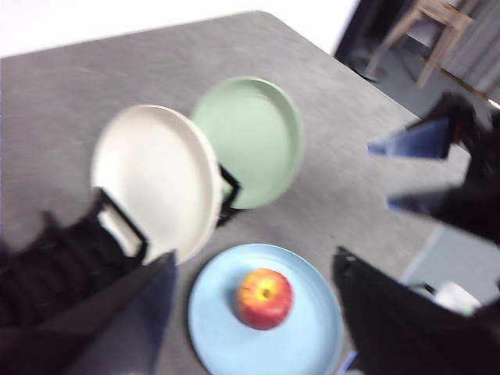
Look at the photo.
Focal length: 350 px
(1) In the wrist cam view, is the blue plate at (305, 345) up or down from where the gripper points, and by how much?
A) 11 in up
B) 11 in down
Solution: B) 11 in down
(2) distance camera the apple at (264, 294)
A) 4 in
B) 9 in
C) 2 in
D) 17 in
Solution: D) 17 in
(3) what correction lines the end effector up with the apple at (264, 294)? horizontal and vertical
A) 0 in to the right and 8 in up
B) 0 in to the right and 8 in down
Solution: B) 0 in to the right and 8 in down
